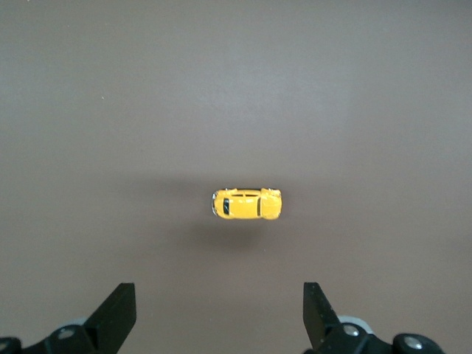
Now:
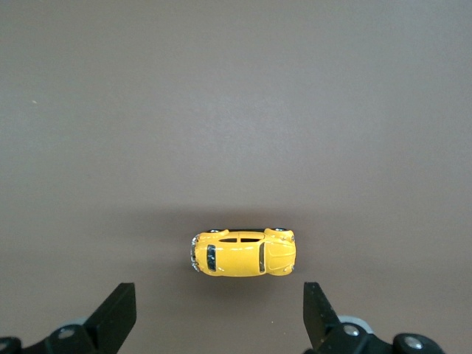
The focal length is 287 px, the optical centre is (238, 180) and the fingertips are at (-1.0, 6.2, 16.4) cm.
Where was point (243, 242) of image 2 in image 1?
[247, 196]
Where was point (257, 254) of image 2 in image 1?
[256, 204]
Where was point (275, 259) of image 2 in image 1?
[267, 208]
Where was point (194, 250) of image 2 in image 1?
[214, 202]
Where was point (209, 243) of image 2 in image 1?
[224, 197]
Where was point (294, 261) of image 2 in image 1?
[280, 210]
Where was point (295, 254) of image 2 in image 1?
[281, 206]
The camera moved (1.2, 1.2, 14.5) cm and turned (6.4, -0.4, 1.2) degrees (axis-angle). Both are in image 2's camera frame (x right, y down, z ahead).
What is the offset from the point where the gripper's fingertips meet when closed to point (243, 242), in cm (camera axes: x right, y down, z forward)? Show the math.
Match in image 1: (247, 196)
Lens distortion: small, but the parallax is too slight for a reliable depth
Estimated depth ≈ 28.3 cm
Right of the camera = (x - centre x) · depth / focal length = (243 - 238) · 28.3 / 287 = 0.5 cm
Down from the camera = (y - centre y) · depth / focal length = (242 - 180) · 28.3 / 287 = 6.1 cm
From the fingertips = (right, down, depth) - fingertips = (0.5, 6.1, 28.3) - (-1.0, 6.2, 16.4) = (1.5, -0.1, 11.9) cm
Between the fingers? no
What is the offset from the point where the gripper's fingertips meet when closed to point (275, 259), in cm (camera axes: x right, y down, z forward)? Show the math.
Match in image 1: (267, 208)
Lens distortion: small
Corrected for the turn = (267, 208) rotated by (-6.4, 0.4, -1.2) degrees = (270, 240)
Disparity in y = 240 - 259 = -19 px
Pixels from centre = 240 - 180 = 60 px
Depth = (focal length · move down - pixels from centre · move ahead) / disparity = (287 · 1.2 - 60 · 14.5) / (-19) = (344.4 - 870) / (-19) = -525.6 / (-19) = 27.7 cm
Right of the camera = (x - centre x) · depth / focal length = (275 - 238) · 27.7 / 287 = 3.6 cm
Down from the camera = (y - centre y) · depth / focal length = (259 - 180) · 27.7 / 287 = 7.6 cm
From the fingertips = (right, down, depth) - fingertips = (3.6, 7.6, 27.7) - (-1.0, 6.2, 16.4) = (4.6, 1.4, 11.3) cm
Between the fingers? no
